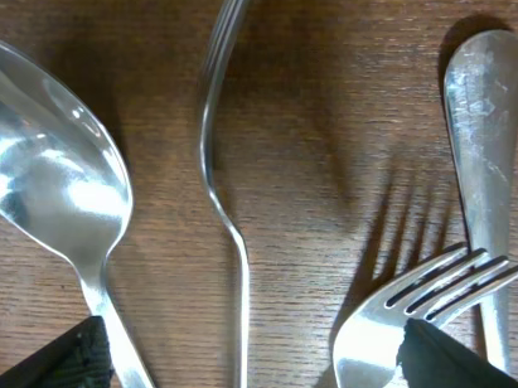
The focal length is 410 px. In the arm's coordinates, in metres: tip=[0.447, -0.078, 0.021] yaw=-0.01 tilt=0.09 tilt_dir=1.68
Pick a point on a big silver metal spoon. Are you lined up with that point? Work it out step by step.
Big silver metal spoon: at (11, 129)
Going straight down, the gripper lands at: (254, 274)
Gap right in the picture ≈ -0.059 m
Gap up in the picture ≈ 0.044 m
Picture right, in the arm's axes = (cos(yaw), sin(yaw)) = (cos(-0.01), sin(-0.01)) = (1.000, -0.010)
Picture up, in the arm's axes = (-sin(yaw), cos(yaw)) = (0.010, 1.000)
Move = gap right · picture right + gap up · picture up = -0.059 · (1.000, -0.010) + 0.044 · (0.010, 1.000) = (-0.059, 0.045) m
Target = tip + move = (0.447, -0.078) + (-0.059, 0.045) = (0.388, -0.033) m
Length of the move = √((-0.059)² + 0.045²) = 0.074 m
Lined up (within 0.02 m)? 0.074 ≥ 0.02, so no
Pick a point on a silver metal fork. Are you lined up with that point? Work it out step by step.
Silver metal fork: at (431, 292)
Going straight down, the gripper lands at: (254, 274)
Gap right in the picture ≈ 0.053 m
Gap up in the picture ≈ -0.004 m
Picture right, in the arm's axes = (cos(yaw), sin(yaw)) = (cos(-0.01), sin(-0.01)) = (1.000, -0.010)
Picture up, in the arm's axes = (-sin(yaw), cos(yaw)) = (0.010, 1.000)
Move = gap right · picture right + gap up · picture up = 0.053 · (1.000, -0.010) + (-0.004) · (0.010, 1.000) = (0.053, -0.005) m
Target = tip + move = (0.447, -0.078) + (0.053, -0.005) = (0.500, -0.083) m
Length of the move = √(0.053² + (-0.005)²) = 0.053 m
Lined up (within 0.02 m)? 0.053 ≥ 0.02, so no
